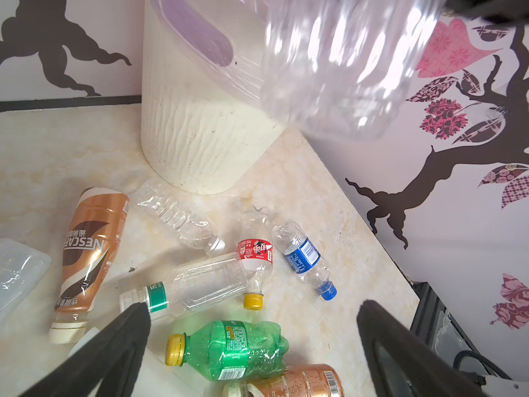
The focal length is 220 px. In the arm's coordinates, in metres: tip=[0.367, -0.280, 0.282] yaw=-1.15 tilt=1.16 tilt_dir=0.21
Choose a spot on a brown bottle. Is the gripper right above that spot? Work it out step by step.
Brown bottle: at (95, 230)
Spot straight below the gripper: (157, 351)
Error right in the image: about -0.107 m
Error up in the image: about 0.109 m
Image right, in the arm's axes = (cos(yaw), sin(yaw)) = (cos(-1.15), sin(-1.15)) = (0.408, -0.913)
Image up, in the arm's axes = (-sin(yaw), cos(yaw)) = (0.913, 0.408)
Move = error right * image right + error up * image up = -0.107 * (0.408, -0.913) + 0.109 * (0.913, 0.408) = (0.056, 0.142) m
Target = tip + move = (0.367, -0.280) + (0.056, 0.142) = (0.423, -0.138) m
Distance to move = sqrt(0.056^2 + 0.142^2) = 0.153 m
Lined up (within 0.02 m)? 0.153 >= 0.02, so no
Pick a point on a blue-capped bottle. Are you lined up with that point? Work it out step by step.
Blue-capped bottle: at (306, 261)
Spot straight below the gripper: (157, 351)
Error right in the image: about 0.226 m
Error up in the image: about 0.130 m
Image right, in the arm's axes = (cos(yaw), sin(yaw)) = (cos(-1.15), sin(-1.15)) = (0.408, -0.913)
Image up, in the arm's axes = (-sin(yaw), cos(yaw)) = (0.913, 0.408)
Move = error right * image right + error up * image up = 0.226 * (0.408, -0.913) + 0.130 * (0.913, 0.408) = (0.211, -0.153) m
Target = tip + move = (0.367, -0.280) + (0.211, -0.153) = (0.578, -0.433) m
Distance to move = sqrt(0.211^2 + (-0.153)^2) = 0.261 m
Lined up (within 0.02 m)? 0.261 >= 0.02, so no
